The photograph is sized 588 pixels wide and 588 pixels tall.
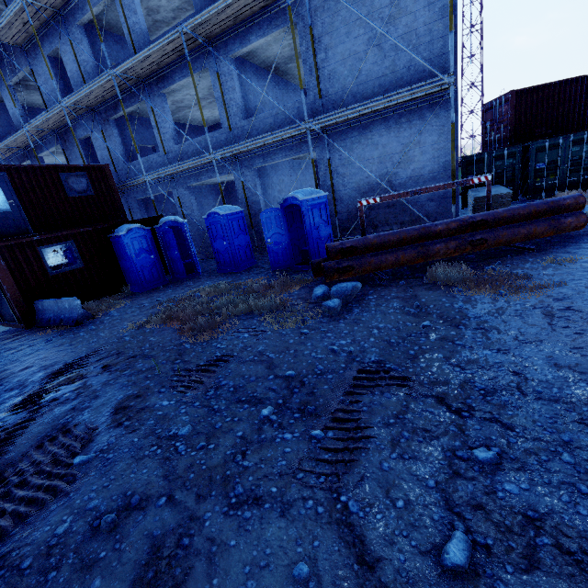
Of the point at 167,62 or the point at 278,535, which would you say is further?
the point at 167,62

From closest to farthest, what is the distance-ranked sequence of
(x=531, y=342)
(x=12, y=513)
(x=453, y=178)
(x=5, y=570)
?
(x=5, y=570)
(x=12, y=513)
(x=531, y=342)
(x=453, y=178)

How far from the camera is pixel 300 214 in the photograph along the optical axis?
9938mm

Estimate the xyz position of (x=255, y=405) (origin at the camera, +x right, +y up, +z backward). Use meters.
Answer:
(-0.48, -1.41, -3.72)

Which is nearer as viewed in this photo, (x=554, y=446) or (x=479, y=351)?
(x=554, y=446)

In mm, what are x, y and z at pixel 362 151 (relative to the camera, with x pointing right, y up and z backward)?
(2412, 5034, -10359)

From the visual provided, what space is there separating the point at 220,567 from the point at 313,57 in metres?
12.5

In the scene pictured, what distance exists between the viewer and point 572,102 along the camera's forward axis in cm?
1466

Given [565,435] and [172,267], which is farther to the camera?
[172,267]

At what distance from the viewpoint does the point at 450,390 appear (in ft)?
10.7

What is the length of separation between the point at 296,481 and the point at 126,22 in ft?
58.4

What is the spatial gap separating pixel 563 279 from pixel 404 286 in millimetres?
2704

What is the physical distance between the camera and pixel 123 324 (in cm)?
764

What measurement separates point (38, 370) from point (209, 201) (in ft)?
58.9

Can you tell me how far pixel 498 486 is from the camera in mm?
2205

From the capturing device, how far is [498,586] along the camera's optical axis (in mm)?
1692

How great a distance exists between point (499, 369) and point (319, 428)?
7.28 feet

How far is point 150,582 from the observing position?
2.08 m

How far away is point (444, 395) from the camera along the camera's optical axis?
323 centimetres

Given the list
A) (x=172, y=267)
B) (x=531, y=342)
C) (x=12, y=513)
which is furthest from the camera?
(x=172, y=267)

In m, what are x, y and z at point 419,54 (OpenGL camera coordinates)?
(3.73, 7.11, -8.73)

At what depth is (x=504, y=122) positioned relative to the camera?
50.6 feet

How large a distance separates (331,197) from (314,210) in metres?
3.00
